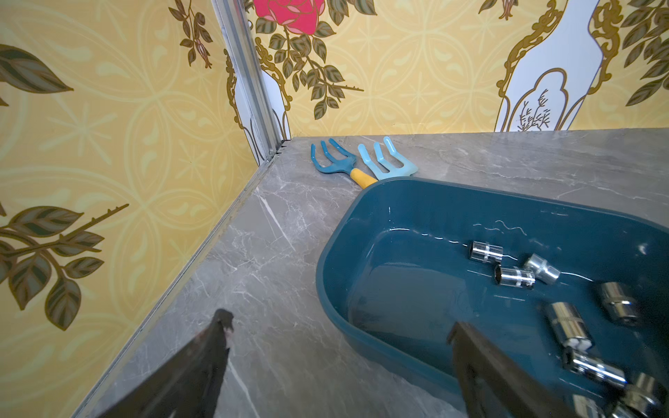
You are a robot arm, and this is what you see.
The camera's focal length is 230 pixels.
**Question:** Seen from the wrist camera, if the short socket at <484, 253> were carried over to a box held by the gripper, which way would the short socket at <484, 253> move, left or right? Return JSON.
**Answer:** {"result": "left"}

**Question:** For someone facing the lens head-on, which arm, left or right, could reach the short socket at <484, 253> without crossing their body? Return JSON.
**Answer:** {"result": "left"}

